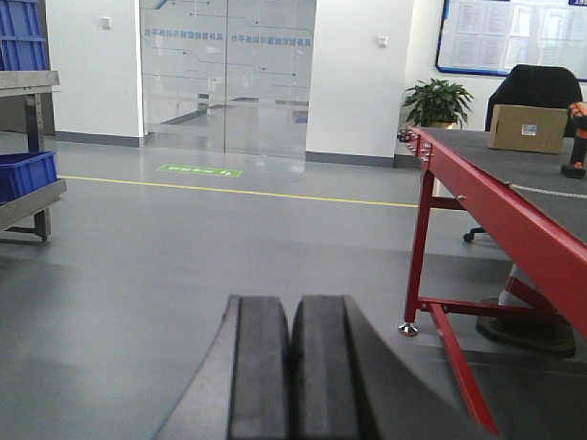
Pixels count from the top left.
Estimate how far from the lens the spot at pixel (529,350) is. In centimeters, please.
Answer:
183.1 cm.
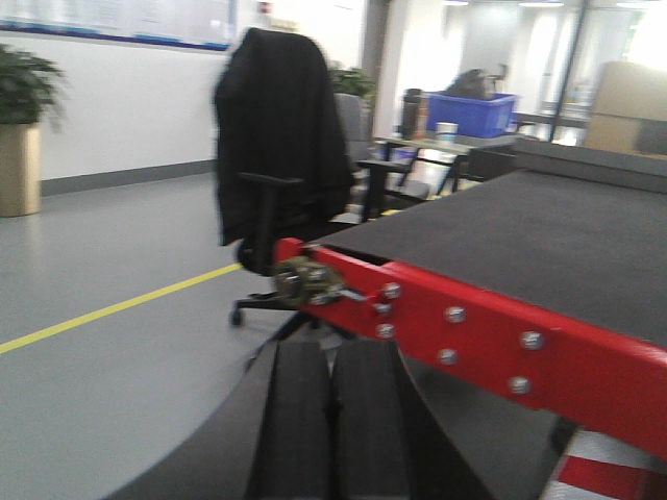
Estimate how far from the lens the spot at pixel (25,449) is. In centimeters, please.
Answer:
127.4 cm.
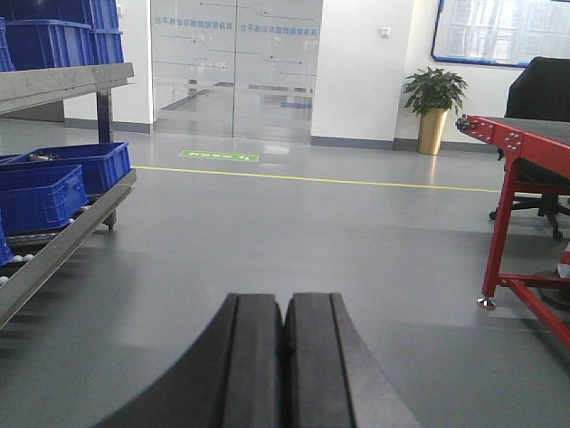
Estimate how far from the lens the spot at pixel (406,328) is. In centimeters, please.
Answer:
175.3 cm.
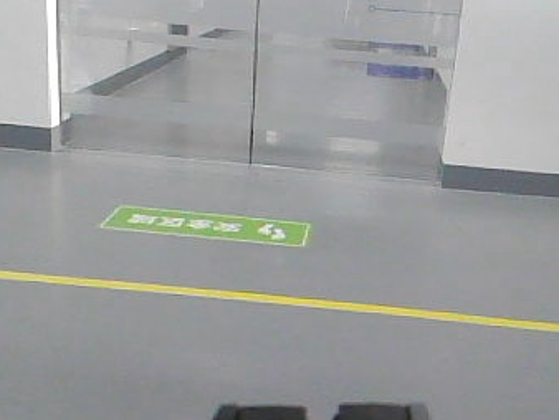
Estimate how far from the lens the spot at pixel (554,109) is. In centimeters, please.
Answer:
350.1 cm.
